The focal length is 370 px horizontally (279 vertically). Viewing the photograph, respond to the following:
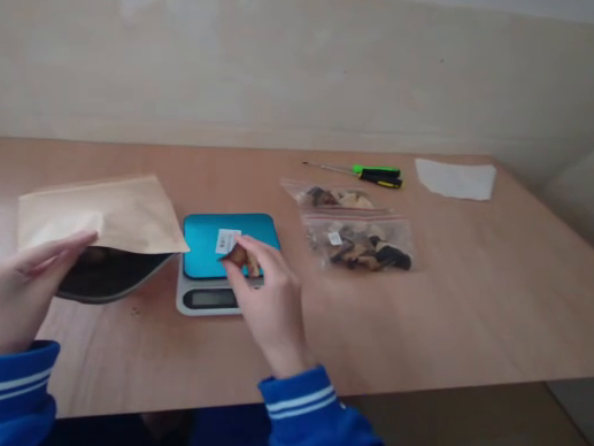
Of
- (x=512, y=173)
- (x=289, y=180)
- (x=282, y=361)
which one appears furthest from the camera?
(x=512, y=173)

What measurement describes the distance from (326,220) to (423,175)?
0.31 m

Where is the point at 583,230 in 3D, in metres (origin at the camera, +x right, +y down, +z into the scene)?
(0.618, 0.011, 0.895)

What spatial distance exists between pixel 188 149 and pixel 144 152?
7.9cm

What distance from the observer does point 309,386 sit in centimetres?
34.0

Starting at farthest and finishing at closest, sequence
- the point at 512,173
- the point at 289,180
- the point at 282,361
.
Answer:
the point at 512,173, the point at 289,180, the point at 282,361

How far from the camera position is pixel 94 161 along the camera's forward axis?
1.913 ft

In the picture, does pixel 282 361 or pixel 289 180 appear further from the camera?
pixel 289 180

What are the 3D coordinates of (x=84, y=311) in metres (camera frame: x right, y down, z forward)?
(-0.239, 0.130, 0.420)

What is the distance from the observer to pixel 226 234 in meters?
0.50

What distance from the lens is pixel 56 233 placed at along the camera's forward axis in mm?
352

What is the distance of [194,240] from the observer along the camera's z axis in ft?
1.60

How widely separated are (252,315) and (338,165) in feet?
1.50

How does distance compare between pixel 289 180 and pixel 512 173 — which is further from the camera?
pixel 512 173

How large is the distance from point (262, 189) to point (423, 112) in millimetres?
359

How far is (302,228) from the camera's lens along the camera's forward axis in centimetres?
56.2

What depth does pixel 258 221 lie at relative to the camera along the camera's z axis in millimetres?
529

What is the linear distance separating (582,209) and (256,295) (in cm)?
85.6

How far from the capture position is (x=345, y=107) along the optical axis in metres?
0.62

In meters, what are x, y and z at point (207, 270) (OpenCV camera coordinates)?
(-0.109, 0.074, 0.456)

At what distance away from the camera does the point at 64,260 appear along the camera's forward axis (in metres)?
0.29

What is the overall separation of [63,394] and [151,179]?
333 millimetres
